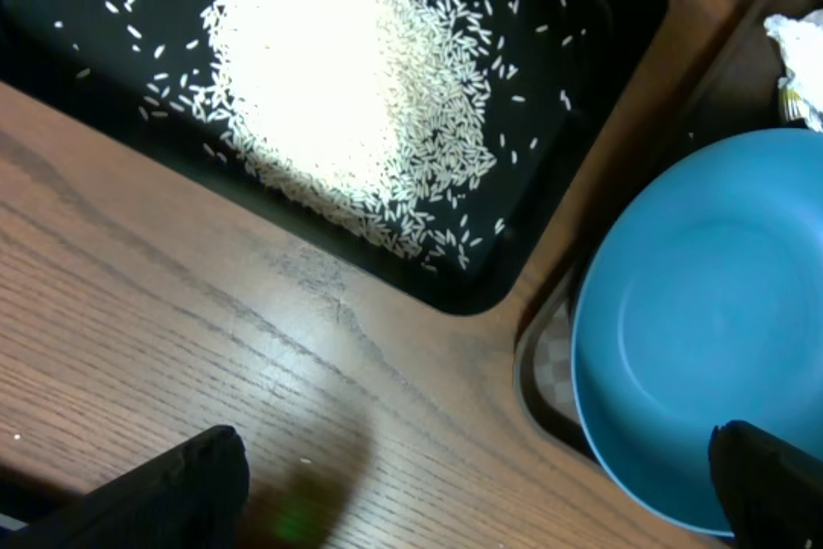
### Based on the wrist camera, what up or down move of the end effector aligns it with the black tray near [32, 58]?
a. down by 6.3 centimeters
b. up by 6.3 centimeters
b

### The black tray near [32, 58], left or right of the fingertips, and how much?
a. right by 19.9 centimeters
b. left by 19.9 centimeters
b

### What's the range from the camera to the black tray near [32, 58]?
a. 81.4 centimeters
b. 22.2 centimeters
c. 42.5 centimeters
b

